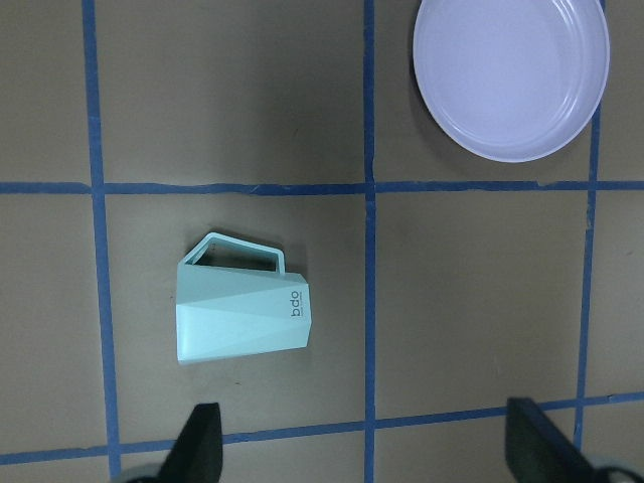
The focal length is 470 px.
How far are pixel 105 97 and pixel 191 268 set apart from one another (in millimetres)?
163

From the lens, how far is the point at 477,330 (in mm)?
484

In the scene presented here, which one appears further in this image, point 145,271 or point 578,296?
point 578,296

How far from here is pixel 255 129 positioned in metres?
0.418

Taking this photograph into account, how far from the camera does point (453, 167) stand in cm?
45.8

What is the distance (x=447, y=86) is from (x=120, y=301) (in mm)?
358

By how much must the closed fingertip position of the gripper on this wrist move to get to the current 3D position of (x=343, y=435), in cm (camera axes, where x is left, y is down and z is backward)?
(-0.7, 13.5, -30.8)

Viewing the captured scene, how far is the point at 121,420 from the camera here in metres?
0.424

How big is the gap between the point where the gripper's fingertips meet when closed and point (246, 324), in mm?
218

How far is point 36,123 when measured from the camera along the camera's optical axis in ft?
1.260

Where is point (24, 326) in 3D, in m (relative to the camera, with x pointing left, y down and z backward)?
(0.257, 0.071, -0.399)

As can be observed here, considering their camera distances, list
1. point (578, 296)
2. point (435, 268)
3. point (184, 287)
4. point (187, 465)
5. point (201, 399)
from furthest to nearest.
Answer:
point (578, 296), point (435, 268), point (201, 399), point (184, 287), point (187, 465)

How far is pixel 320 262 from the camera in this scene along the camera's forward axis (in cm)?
44.4

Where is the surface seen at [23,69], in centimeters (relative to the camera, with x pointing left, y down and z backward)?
(24.5, -14.1, -37.8)

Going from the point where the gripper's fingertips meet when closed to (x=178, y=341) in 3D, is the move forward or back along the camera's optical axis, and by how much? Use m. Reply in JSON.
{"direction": "forward", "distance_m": 0.192}

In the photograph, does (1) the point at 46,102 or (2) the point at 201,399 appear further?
(2) the point at 201,399

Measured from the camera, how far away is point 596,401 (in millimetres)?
522

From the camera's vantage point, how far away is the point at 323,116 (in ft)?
1.405

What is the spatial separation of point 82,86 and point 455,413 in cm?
47.0

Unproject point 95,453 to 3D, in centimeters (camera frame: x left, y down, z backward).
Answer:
(20.9, 19.1, -42.3)

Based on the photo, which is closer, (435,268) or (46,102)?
(46,102)

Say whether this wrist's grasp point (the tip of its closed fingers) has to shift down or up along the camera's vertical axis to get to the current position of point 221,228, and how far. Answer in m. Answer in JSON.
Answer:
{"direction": "up", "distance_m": 0.071}

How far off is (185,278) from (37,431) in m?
0.204

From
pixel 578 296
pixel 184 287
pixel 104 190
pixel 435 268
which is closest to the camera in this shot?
pixel 184 287

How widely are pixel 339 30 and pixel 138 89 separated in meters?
0.184

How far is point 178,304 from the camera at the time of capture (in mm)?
348
